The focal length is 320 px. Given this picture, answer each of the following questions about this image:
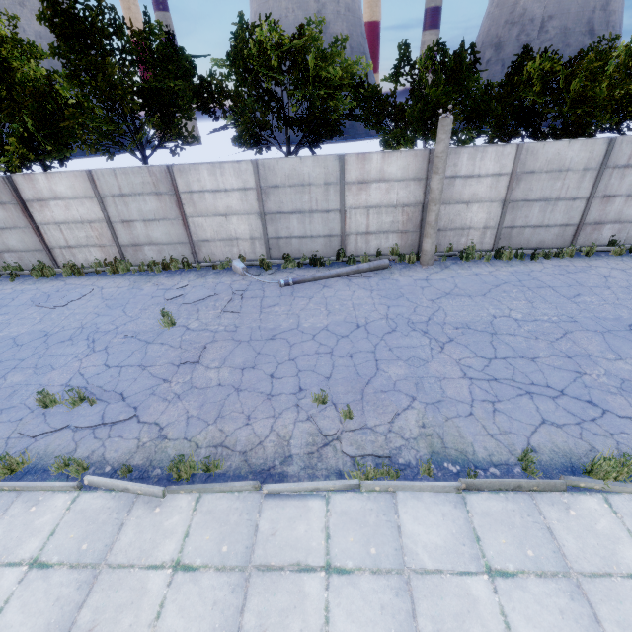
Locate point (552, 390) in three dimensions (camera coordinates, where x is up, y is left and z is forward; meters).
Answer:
(-1.49, -4.72, 6.30)

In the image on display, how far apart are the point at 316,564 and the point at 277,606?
61cm

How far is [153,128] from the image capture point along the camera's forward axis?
16.3 meters

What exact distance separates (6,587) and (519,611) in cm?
634

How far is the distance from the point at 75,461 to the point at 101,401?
166cm

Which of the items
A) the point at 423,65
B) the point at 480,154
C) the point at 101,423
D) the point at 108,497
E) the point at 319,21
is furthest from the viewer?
the point at 319,21

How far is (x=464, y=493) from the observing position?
4730mm

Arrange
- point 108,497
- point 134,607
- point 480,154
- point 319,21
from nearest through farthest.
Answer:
point 134,607
point 108,497
point 480,154
point 319,21

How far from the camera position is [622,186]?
11102mm

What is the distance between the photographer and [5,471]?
5.31m

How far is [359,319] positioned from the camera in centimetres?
888

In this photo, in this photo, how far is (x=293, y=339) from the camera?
8266mm

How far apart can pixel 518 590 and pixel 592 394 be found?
4.20 meters

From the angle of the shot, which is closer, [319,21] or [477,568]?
[477,568]

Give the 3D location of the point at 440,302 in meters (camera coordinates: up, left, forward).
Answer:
(0.40, -3.71, 9.38)

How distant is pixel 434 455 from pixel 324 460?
185 cm

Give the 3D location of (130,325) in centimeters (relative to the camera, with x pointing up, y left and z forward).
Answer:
(-27, 539, 920)

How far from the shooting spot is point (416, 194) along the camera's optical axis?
37.4ft

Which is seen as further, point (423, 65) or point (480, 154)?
point (423, 65)

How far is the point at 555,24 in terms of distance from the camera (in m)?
57.3

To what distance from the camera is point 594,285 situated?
9.69 meters

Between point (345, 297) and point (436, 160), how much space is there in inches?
202

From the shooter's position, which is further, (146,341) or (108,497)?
(146,341)
